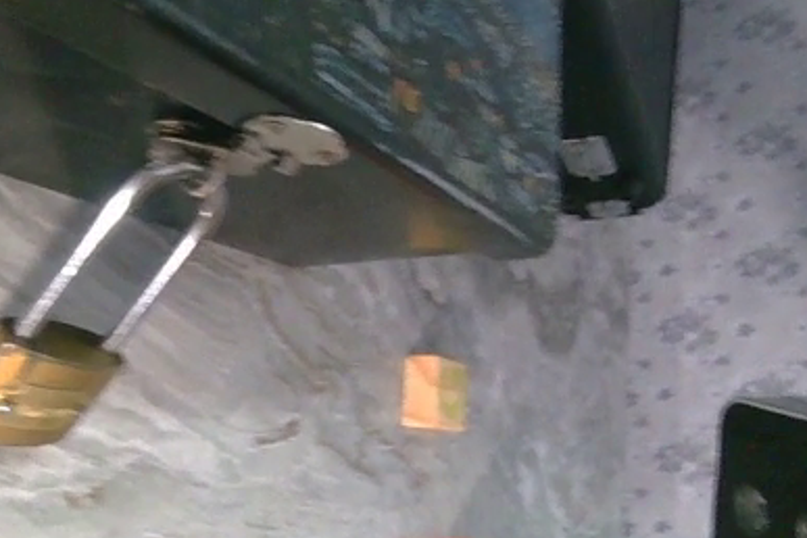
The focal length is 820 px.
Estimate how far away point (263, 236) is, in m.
0.23
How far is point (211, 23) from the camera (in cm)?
11.0
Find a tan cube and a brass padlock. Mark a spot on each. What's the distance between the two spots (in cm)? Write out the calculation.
Tan cube: pixel (432, 380), depth ≈ 33.3 cm
Brass padlock: pixel (30, 380), depth ≈ 16.0 cm
Gap in the image plane ≈ 10.6 cm
Depth gap = 33.3 - 16.0 = 17.3 cm
Distance = √(gap in the image plane² + depth gap²) = √(10.6² + 17.3²) = 20.3 cm
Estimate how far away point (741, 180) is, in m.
0.74
